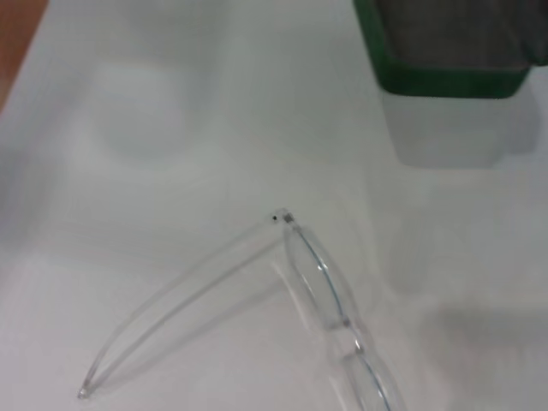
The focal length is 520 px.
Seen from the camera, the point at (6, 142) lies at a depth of 326 mm.
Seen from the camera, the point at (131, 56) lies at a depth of 353 mm.
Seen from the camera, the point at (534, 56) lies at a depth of 376 mm.
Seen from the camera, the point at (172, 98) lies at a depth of 345 mm.
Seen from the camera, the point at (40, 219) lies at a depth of 312 mm.
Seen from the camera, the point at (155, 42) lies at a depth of 358 mm.
